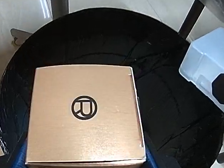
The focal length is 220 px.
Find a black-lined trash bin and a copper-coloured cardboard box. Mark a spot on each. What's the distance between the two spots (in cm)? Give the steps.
Black-lined trash bin: pixel (171, 80), depth ≈ 28.2 cm
Copper-coloured cardboard box: pixel (85, 116), depth ≈ 10.5 cm
Gap in the image plane ≈ 12.1 cm
Depth gap = 28.2 - 10.5 = 17.7 cm
Straight-line distance = sqrt(gap in the image plane^2 + depth gap^2) = sqrt(12.1^2 + 17.7^2) = 21.4 cm
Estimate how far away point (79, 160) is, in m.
0.093
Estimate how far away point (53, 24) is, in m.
0.241
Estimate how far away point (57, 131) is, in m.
0.101
